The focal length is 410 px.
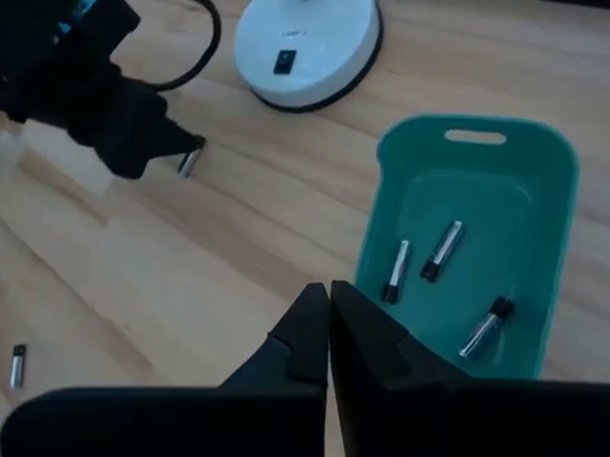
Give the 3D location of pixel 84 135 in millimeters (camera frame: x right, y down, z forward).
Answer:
(-169, -72, 304)

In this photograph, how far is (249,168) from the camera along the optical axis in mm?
359

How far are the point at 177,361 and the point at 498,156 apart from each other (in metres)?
0.285

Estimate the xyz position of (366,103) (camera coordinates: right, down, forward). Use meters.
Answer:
(0.048, -0.099, 0.331)

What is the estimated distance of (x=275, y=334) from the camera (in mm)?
76

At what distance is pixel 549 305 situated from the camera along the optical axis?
19.9cm

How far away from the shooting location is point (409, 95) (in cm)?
31.8

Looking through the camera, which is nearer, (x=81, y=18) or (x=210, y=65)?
(x=81, y=18)

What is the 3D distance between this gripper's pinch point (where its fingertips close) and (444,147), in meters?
0.193

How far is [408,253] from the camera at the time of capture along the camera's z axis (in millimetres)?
284

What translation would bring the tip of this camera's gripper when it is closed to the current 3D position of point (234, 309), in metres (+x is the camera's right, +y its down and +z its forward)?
(-0.060, 0.046, 0.221)

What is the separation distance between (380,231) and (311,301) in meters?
0.190

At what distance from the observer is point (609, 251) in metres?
0.249

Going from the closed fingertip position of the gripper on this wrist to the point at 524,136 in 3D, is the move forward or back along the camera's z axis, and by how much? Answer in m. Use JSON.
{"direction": "forward", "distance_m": 0.125}

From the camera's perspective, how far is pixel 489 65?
0.988ft

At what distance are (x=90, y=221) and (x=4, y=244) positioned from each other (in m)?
0.147

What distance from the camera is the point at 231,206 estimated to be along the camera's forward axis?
356mm

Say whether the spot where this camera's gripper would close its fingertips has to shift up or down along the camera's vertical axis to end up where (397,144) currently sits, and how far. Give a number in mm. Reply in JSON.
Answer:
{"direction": "up", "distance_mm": 72}

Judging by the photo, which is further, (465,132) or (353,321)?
(465,132)

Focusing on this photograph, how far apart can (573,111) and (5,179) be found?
599 mm

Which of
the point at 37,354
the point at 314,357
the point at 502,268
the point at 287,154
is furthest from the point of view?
the point at 37,354

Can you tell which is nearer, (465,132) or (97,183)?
(465,132)

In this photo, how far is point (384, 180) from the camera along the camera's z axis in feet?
0.895

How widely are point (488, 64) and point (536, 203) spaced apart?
0.110 m

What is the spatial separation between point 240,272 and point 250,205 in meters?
0.058

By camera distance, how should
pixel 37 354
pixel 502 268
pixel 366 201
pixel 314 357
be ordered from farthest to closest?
pixel 37 354 > pixel 366 201 > pixel 502 268 > pixel 314 357

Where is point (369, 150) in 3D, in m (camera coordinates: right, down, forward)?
(0.048, -0.060, 0.320)
